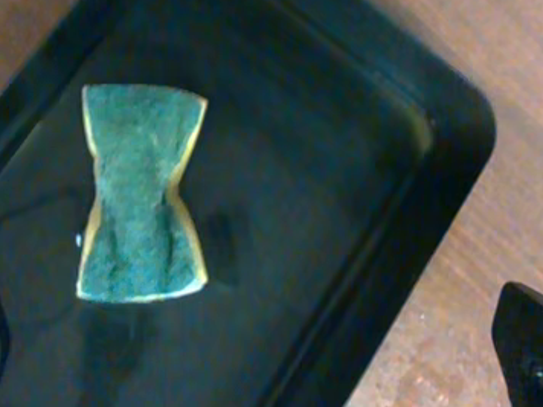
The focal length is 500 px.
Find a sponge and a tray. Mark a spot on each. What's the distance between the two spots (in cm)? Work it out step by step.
Sponge: at (142, 265), depth ≈ 20.8 cm
Tray: at (347, 144), depth ≈ 26.1 cm
Difference in the image plane ≈ 10.8 cm
Depth difference = 26.1 − 20.8 = 5.3 cm
Total distance = √(difference in the image plane² + depth difference²) = √(10.8² + 5.3²) = 12.0 cm
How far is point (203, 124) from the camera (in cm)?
24.6
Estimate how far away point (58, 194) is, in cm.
22.8
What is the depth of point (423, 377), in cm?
26.0
